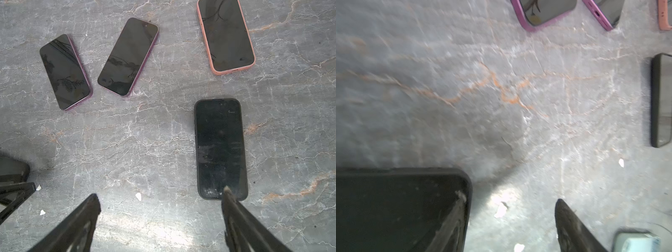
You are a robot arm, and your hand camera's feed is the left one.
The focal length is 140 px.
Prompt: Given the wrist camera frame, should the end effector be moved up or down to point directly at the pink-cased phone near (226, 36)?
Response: For the fingers to point right at the pink-cased phone near (226, 36), the wrist-cam view says move up.

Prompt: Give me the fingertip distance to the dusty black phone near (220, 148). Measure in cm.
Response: The distance from the fingertips to the dusty black phone near (220, 148) is 16.7 cm.

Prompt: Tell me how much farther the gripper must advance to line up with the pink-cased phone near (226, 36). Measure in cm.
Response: Along the tool axis, the pink-cased phone near (226, 36) sits beyond the tool tip by 23.1 cm.

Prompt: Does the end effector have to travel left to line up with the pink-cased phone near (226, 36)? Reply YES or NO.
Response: NO

